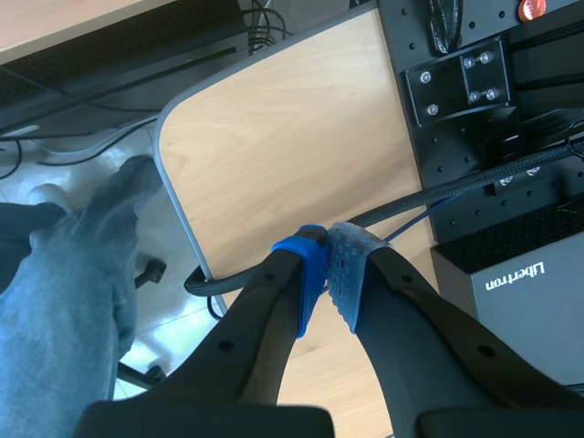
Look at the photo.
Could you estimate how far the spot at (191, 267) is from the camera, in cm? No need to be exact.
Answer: 115 centimeters.
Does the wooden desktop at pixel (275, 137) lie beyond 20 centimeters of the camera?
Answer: Yes.
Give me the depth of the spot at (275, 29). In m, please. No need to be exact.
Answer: 0.92 meters.
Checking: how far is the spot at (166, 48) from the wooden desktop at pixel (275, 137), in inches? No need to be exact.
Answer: 10 inches.
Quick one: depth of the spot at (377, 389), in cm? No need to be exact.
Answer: 43 centimeters.
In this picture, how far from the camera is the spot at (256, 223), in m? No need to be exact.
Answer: 0.36 meters.
